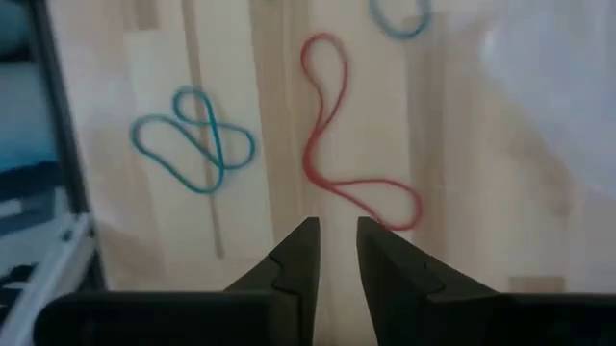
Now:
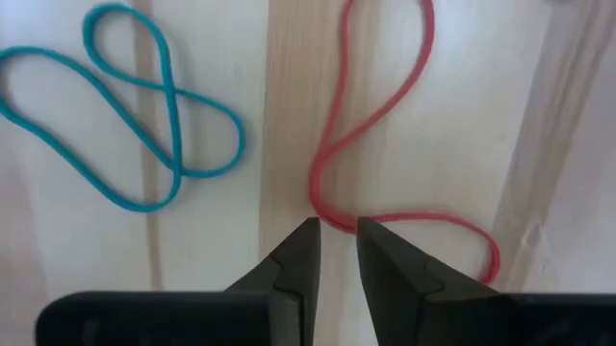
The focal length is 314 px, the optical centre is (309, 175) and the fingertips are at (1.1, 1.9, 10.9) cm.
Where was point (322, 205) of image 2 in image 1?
[313, 174]
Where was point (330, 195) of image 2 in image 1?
[316, 167]
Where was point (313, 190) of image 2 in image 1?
[306, 165]
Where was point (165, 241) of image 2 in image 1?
[219, 210]
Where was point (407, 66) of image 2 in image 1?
[337, 91]
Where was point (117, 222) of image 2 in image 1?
[193, 201]
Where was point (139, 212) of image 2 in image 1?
[204, 194]
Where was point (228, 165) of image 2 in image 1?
[247, 160]
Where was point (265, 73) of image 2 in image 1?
[259, 107]
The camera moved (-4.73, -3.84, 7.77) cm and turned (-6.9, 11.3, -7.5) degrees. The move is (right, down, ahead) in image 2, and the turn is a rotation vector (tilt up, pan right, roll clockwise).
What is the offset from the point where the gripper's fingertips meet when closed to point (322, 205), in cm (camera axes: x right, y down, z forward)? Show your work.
Match in image 1: (313, 174)
Lens distortion: small
Corrected for the turn = (313, 174) rotated by (6.9, -11.3, 7.5) degrees = (253, 132)
Disparity in y = 132 - 205 = -73 px
Pixels from centre = 132 - 175 = -43 px
Depth = (focal length * move down - pixels from centre * move ahead) / disparity = (314 * (-3.84) - (-43) * 7.77) / (-73) = (-1205.76 - (-334.11)) / (-73) = -871.65 / (-73) = 11.9 cm
Right of the camera = (x - centre x) * depth / focal length = (322 - 309) * 11.9 / 314 = 0.5 cm
Down from the camera = (y - centre y) * depth / focal length = (205 - 175) * 11.9 / 314 = 1.1 cm
Offset = (right, down, depth) - fingertips = (0.5, 1.1, 11.9) - (1.1, 1.9, 10.9) = (-0.6, -0.8, 1.0) cm
If I closed now, would that point be between the fingertips? maybe
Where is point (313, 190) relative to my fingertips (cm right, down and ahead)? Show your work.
Match in image 1: (306, 165)
Lens distortion: small
Corrected for the turn = (306, 165) rotated by (6.9, -11.3, 7.5) degrees = (247, 122)
Disparity in y = 122 - 190 = -68 px
Pixels from centre = 122 - 175 = -53 px
Depth = (focal length * move down - pixels from centre * move ahead) / disparity = (314 * (-3.84) - (-53) * 7.77) / (-68) = (-1205.76 - (-411.81)) / (-68) = -793.95 / (-68) = 11.7 cm
Right of the camera = (x - centre x) * depth / focal length = (313 - 309) * 11.7 / 314 = 0.1 cm
Down from the camera = (y - centre y) * depth / focal length = (190 - 175) * 11.7 / 314 = 0.6 cm
Offset = (right, down, depth) - fingertips = (0.1, 0.6, 11.7) - (1.1, 1.9, 10.9) = (-1.0, -1.3, 0.8) cm
If I closed now, would that point be between the fingertips? maybe
